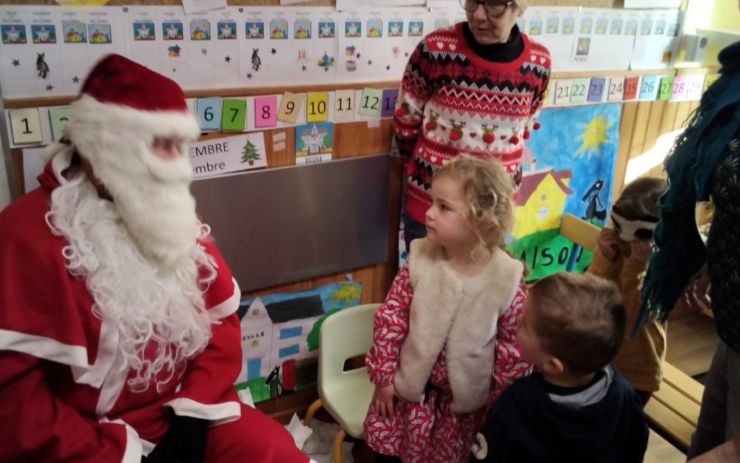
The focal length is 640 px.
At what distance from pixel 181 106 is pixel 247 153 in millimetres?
528

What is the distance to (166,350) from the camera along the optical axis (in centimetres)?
130

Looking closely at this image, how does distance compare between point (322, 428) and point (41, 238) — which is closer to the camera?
point (41, 238)

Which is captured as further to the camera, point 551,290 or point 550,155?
point 550,155

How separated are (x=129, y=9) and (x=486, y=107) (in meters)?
0.92

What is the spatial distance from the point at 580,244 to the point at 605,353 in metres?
1.18

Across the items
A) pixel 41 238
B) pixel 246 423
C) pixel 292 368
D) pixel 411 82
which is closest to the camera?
pixel 41 238

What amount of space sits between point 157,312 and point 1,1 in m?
0.76

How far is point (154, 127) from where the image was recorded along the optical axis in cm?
113

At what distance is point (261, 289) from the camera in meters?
1.90

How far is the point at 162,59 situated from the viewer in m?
1.55

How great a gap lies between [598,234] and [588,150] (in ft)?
1.18

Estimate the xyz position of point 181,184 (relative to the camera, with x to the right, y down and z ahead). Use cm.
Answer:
(-36, -9, 122)

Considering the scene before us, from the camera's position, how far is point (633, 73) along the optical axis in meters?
2.34

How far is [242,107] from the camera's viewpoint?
1.67 metres

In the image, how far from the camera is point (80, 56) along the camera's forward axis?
1461mm

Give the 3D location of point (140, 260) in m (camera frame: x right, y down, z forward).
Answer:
(-0.44, 0.05, 1.21)

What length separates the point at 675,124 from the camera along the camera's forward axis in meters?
2.56

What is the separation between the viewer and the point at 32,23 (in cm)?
139

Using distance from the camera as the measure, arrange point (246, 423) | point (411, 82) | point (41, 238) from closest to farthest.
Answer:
point (41, 238) → point (246, 423) → point (411, 82)

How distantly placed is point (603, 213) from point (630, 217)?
3.05 ft

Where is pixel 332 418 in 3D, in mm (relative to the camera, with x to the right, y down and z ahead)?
(-130, 643, 2184)

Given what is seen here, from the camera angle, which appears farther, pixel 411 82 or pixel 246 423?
pixel 411 82
